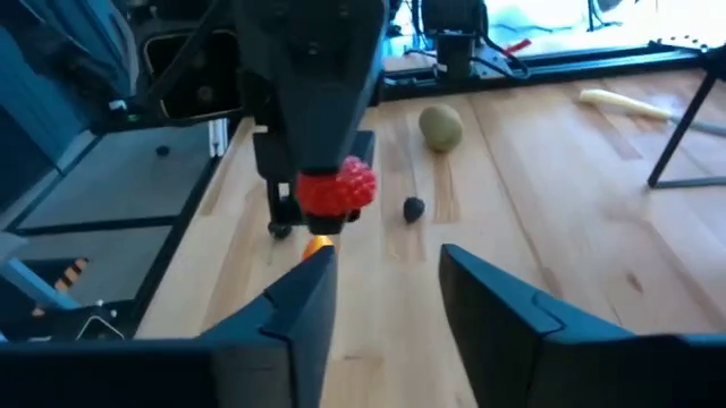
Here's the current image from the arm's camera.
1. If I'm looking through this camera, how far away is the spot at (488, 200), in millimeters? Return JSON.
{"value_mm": 407}
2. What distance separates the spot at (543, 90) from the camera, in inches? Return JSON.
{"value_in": 22.3}
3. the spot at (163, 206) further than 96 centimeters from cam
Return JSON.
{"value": true}
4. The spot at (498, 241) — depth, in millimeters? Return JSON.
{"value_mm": 363}
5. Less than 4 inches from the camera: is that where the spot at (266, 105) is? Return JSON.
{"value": false}
